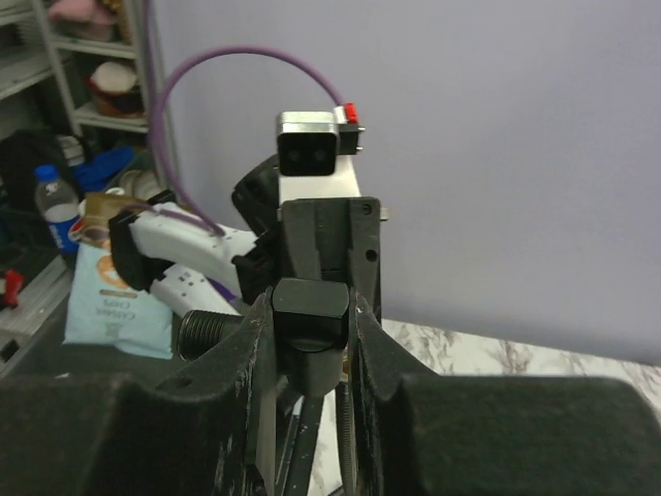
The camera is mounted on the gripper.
If you stretched a string from the spot at pixel x=363, y=364 straight to the spot at pixel x=517, y=21, how long would it be in m? -> 0.575
Which one is deeper in the image, the spot at pixel x=363, y=364 or the spot at pixel x=517, y=21? -> spot at pixel x=517, y=21
How much is the distance from the spot at pixel x=181, y=178 to the spot at pixel x=626, y=22 in m? -> 0.691
which one is more distant the spot at pixel x=371, y=14 or the spot at pixel x=181, y=178 -> spot at pixel x=181, y=178
Can you tell how far the spot at pixel x=626, y=22 is from the camera in m? -> 0.493
